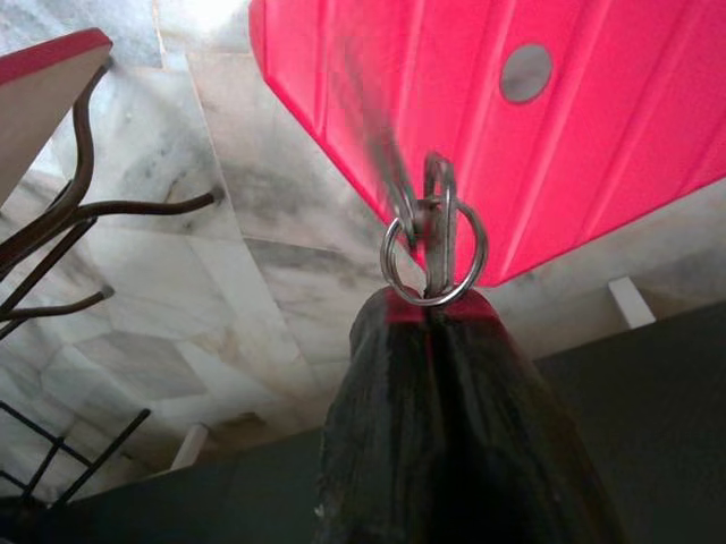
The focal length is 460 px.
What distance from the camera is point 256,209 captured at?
86.1 cm

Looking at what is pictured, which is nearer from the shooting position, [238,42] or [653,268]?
[238,42]

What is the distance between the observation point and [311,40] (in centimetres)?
26.9

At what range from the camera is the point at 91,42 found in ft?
1.53

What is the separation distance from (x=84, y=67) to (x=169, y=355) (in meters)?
0.83

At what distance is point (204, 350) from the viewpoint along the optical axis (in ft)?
3.70

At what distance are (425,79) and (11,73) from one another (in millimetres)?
349

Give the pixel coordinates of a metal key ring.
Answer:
(435, 244)

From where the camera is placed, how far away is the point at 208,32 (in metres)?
0.68

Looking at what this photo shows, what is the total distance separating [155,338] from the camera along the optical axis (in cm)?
112.9

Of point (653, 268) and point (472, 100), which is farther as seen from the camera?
point (653, 268)

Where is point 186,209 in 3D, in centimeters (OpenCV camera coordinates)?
(-30.4, -9.9, 78.0)

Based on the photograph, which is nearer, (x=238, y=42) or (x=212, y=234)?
(x=238, y=42)

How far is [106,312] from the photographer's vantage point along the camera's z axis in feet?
3.60

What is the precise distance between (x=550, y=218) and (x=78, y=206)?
0.61 metres

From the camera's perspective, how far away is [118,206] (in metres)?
0.68

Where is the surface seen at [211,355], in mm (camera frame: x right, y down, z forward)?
(-379, 223, 1134)

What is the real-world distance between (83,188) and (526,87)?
592 millimetres
